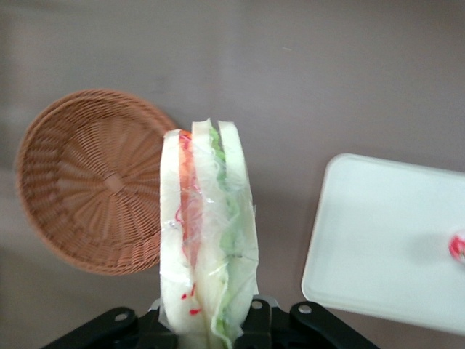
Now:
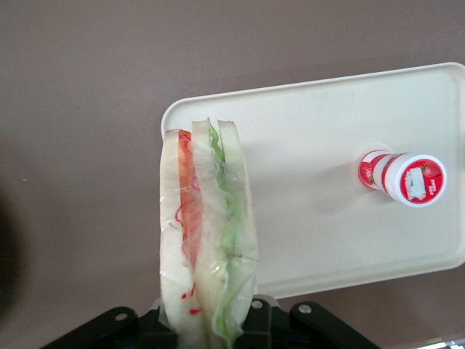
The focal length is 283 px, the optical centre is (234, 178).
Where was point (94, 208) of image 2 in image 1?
[255, 203]
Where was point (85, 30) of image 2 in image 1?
[299, 87]
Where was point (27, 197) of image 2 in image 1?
hidden
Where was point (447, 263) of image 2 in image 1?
out of view
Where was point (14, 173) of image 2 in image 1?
hidden
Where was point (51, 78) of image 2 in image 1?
[265, 110]
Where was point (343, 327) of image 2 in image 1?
on the gripper
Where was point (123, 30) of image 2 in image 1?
[324, 95]
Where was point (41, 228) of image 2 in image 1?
hidden
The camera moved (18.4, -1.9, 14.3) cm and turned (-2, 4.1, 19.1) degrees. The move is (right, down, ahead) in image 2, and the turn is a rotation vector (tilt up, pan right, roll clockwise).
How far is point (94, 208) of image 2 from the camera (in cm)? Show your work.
In image 1: (255, 203)
Lens distortion: small
With the camera's turn undone = (255, 203) rotated by (2, -4.1, -19.1) degrees = (240, 188)
Shift in x = 240 − 94 = 146 px
Pixels from centre = 240 − 234 = 6 px
Depth = (focal length × move right − pixels from centre × move ahead) ÷ shift = (283 × 18.4 − 6 × 14.3) ÷ 146 = (5207.2 − 85.8) ÷ 146 = 5121.4 ÷ 146 = 35.1 cm
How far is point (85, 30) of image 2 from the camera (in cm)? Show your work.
In image 1: (299, 87)
Lens distortion: small
With the camera's turn undone = (299, 87) rotated by (2, -4.1, -19.1) degrees = (244, 64)
Shift in x = 244 − 85 = 159 px
Pixels from centre = 244 − 234 = 10 px
Depth = (focal length × move right − pixels from centre × move ahead) ÷ shift = (283 × 18.4 − 10 × 14.3) ÷ 159 = (5207.2 − 143) ÷ 159 = 5064.2 ÷ 159 = 31.9 cm
